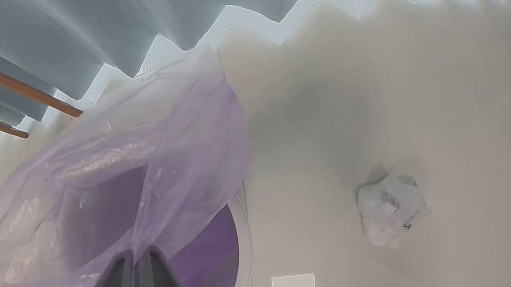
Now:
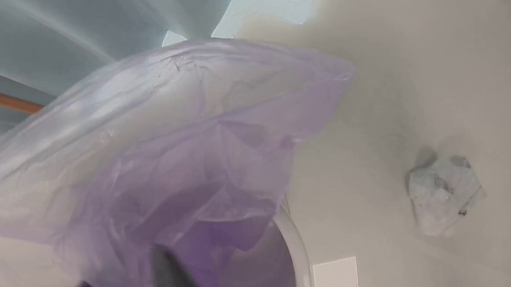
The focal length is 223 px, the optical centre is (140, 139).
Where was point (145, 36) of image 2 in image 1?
[136, 36]
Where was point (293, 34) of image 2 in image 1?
[271, 53]
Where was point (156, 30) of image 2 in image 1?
[147, 31]
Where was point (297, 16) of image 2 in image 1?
[277, 36]
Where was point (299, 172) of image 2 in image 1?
[259, 175]
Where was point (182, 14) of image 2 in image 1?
[173, 20]
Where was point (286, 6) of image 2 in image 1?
[268, 26]
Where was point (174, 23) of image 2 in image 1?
[165, 27]
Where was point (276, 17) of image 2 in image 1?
[258, 35]
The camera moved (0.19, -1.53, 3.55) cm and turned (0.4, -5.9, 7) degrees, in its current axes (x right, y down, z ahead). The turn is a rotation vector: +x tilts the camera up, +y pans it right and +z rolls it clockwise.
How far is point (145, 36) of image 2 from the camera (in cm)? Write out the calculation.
Same point in image 1: (136, 36)
Lens distortion: too large to triangulate
Estimated depth: about 46.7 cm
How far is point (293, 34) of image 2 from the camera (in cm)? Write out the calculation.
Same point in image 1: (271, 53)
Lens distortion: too large to triangulate
Estimated depth: about 35.3 cm
